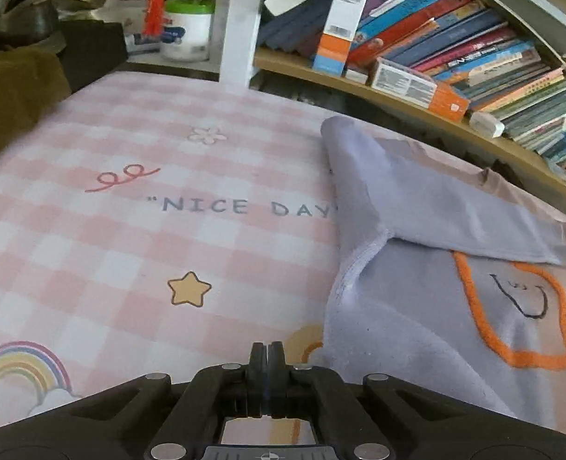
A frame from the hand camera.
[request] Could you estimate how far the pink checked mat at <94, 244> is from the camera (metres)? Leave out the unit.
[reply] 0.205
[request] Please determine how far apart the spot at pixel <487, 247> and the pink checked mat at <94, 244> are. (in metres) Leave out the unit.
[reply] 0.322
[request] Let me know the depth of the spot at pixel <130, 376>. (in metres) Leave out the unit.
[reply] 0.150
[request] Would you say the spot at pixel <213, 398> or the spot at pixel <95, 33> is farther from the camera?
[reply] spot at pixel <95, 33>
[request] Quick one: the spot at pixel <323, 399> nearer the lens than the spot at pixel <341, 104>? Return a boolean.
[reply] true
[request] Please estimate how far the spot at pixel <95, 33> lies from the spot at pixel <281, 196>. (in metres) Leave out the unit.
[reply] 0.399
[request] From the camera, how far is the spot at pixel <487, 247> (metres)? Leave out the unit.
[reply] 0.281
